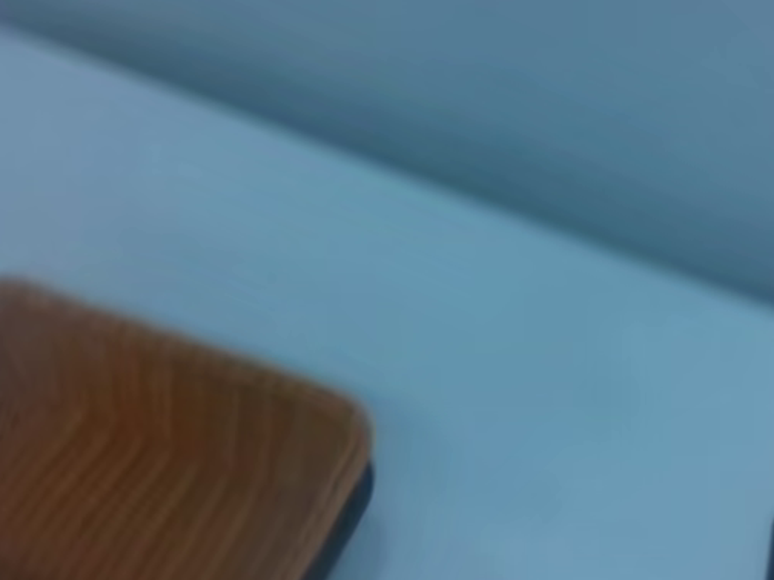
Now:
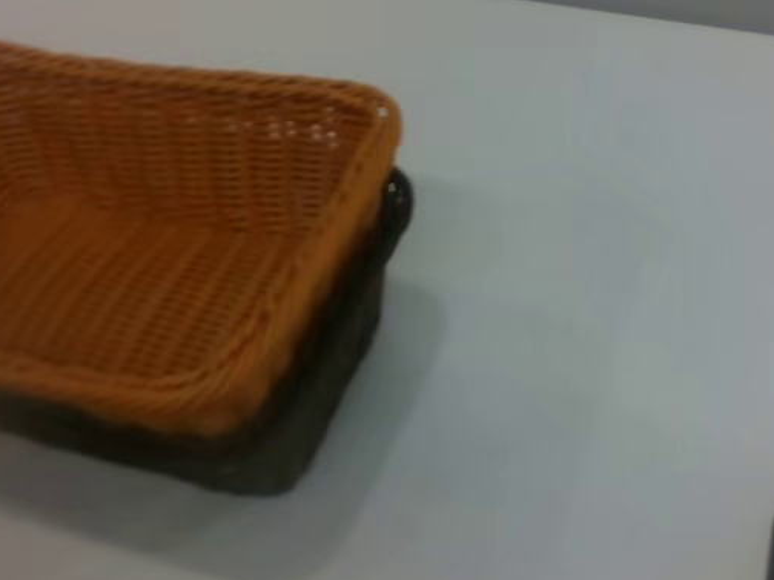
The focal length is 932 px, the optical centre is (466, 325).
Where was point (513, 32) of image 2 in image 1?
[473, 281]
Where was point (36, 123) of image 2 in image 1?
[60, 356]
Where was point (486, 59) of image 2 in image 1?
[447, 305]
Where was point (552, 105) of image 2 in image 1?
[495, 361]
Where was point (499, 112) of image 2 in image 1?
[451, 363]
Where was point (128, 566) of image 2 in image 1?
out of view
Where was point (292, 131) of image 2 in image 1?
[274, 413]
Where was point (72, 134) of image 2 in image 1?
[90, 371]
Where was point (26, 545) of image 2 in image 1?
out of view
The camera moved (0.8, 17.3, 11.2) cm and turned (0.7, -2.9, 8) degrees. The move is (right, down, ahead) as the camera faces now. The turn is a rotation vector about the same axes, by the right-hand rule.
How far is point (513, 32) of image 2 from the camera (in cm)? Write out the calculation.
Match in image 1: (473, 281)
Lens distortion: small
With the camera's turn undone = (473, 281) rotated by (-0.7, 2.9, -8) degrees = (515, 288)
Parallax in y = 288 - 32 = 256 px
Pixels from centre = 288 - 325 = -37 px
Depth = (focal length * move down - pixels from centre * move ahead) / parallax = (932 * 17.3 - (-37) * 11.2) / 256 = (16123.6 - (-414.4)) / 256 = 16538 / 256 = 64.6 cm
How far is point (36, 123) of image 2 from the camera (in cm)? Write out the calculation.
Match in image 1: (60, 356)
Lens distortion: small
With the camera's turn undone = (60, 356) rotated by (-0.7, 2.9, -8) degrees = (123, 419)
Parallax in y = 419 - 123 = 296 px
Pixels from centre = 419 - 325 = 94 px
Depth = (focal length * move down - pixels from centre * move ahead) / parallax = (932 * 17.3 - 94 * 11.2) / 296 = (16123.6 - 1052.8) / 296 = 15070.8 / 296 = 50.9 cm
